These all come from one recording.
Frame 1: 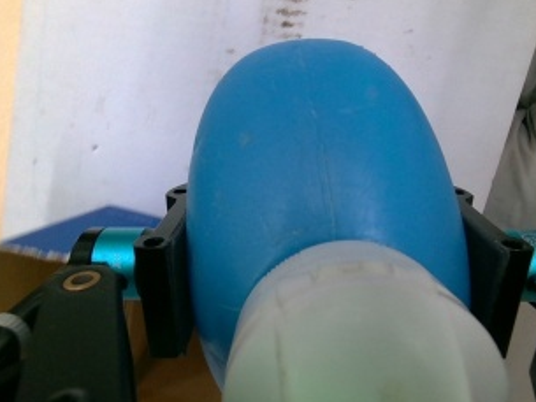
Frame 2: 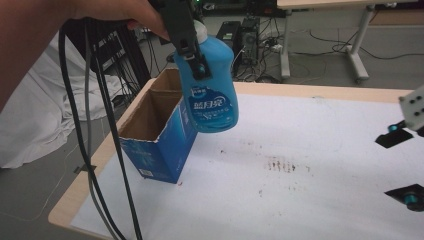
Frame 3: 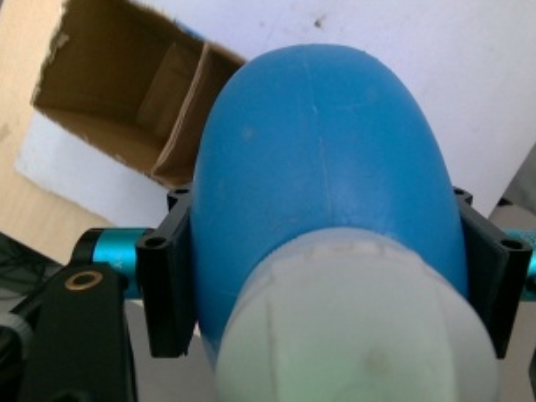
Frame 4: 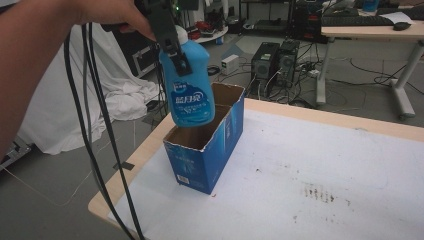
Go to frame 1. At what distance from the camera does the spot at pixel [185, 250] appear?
9.0 cm
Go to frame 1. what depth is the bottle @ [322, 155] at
8.1 cm
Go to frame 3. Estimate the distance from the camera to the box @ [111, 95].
36.0 cm
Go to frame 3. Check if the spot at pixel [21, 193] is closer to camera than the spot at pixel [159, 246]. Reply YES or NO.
NO
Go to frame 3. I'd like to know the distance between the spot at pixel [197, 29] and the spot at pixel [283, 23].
9.1 cm
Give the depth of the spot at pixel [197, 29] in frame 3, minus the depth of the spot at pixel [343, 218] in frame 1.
32.6 cm
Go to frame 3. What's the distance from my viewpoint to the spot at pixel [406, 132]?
8.7 cm
